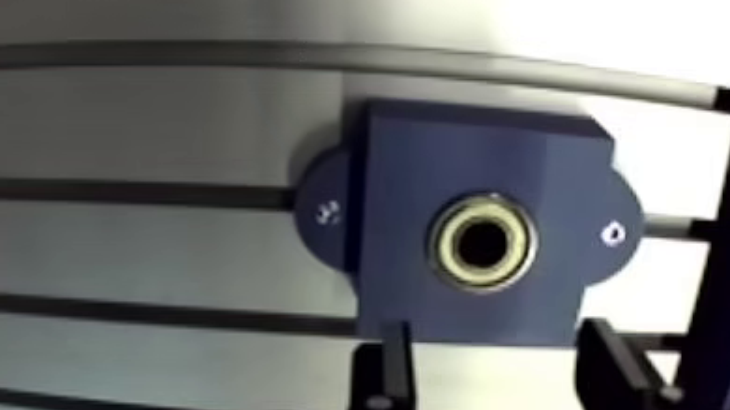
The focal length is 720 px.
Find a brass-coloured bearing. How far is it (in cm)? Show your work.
Position in the image: (481, 246)
Edge pixels: (429, 242), (536, 242)
Size in the image = 536 - 429 = 107 px
Actual size ≈ 3.4 cm
Depth = focal length × actual size / size in the image = 720 × 3.4 / 107 = 22.9 cm
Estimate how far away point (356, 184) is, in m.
0.23
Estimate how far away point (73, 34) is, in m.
0.21
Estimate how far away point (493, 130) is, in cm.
20.5
